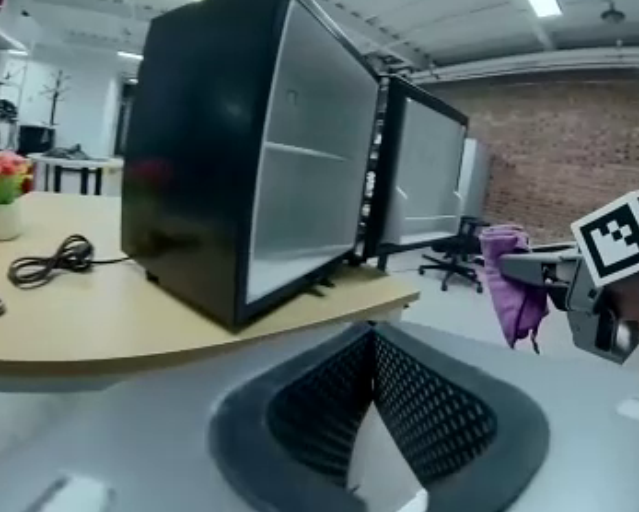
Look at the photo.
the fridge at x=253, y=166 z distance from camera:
13 inches
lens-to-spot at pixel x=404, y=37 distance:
111 inches
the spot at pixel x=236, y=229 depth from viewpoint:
14 inches
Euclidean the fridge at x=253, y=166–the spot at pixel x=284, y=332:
10 inches
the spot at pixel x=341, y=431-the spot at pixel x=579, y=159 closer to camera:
the spot at pixel x=341, y=431
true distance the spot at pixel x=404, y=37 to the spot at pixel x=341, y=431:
162 inches
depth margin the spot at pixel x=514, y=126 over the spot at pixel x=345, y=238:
73 inches
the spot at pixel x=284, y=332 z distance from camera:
17 inches
